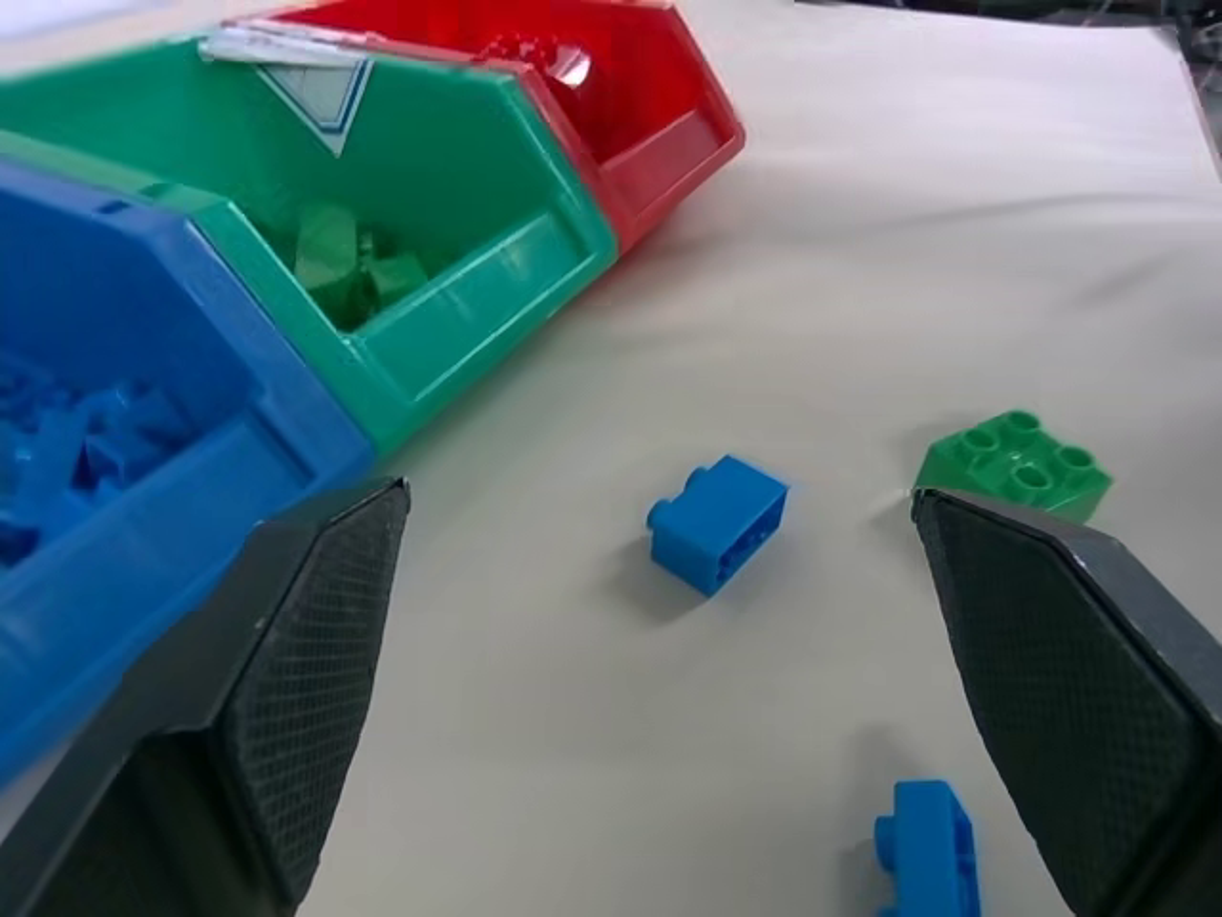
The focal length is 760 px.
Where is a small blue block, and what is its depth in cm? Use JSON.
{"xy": [711, 530], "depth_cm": 18.0}
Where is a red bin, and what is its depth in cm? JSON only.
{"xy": [617, 75], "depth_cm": 32.7}
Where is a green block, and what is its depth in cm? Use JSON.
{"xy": [1003, 457], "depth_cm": 19.5}
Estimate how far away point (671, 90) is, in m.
0.318
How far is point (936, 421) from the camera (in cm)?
22.5
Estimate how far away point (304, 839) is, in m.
0.067
